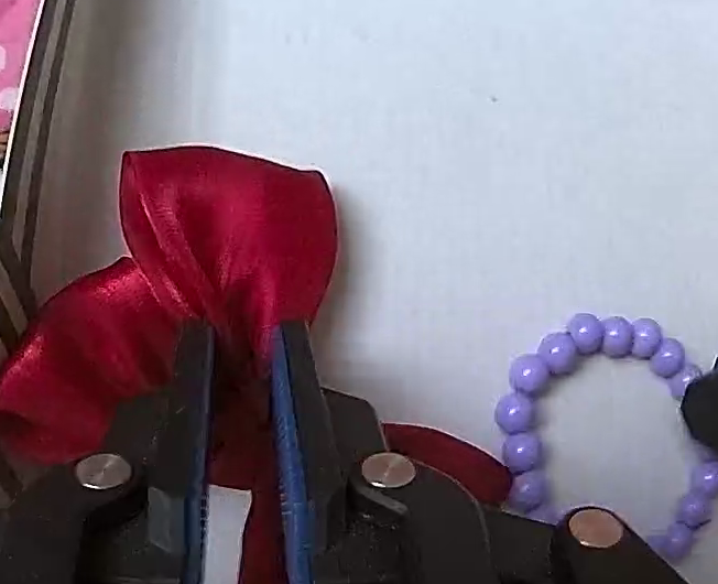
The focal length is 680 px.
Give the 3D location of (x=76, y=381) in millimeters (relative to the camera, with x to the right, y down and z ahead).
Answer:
(-50, 17, 113)

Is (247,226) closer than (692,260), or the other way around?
(247,226)

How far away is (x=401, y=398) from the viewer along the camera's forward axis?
0.495ft

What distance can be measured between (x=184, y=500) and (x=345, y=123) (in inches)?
4.33

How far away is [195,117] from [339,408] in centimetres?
8.9

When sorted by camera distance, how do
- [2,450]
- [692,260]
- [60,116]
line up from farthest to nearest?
[692,260]
[60,116]
[2,450]

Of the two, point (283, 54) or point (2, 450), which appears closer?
point (2, 450)

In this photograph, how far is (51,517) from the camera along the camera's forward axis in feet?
0.228

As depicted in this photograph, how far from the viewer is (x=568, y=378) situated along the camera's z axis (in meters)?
0.161

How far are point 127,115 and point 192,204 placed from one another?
0.044 metres

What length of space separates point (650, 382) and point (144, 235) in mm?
129

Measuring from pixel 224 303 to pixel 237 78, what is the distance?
67 mm

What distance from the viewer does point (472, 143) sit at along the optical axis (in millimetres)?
169

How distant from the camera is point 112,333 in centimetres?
11.9

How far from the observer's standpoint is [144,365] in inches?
4.70

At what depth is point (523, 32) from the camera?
181 millimetres

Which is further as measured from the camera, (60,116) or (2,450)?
(60,116)

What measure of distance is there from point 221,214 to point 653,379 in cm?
11.7

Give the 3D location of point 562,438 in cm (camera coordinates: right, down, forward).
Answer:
(4.9, 3.6, 15.6)

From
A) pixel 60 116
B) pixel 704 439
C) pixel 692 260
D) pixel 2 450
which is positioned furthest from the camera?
pixel 692 260

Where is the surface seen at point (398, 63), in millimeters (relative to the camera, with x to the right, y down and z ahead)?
(11, -59, 170)

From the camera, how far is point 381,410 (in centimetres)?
14.9

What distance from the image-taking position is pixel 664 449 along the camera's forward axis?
162mm
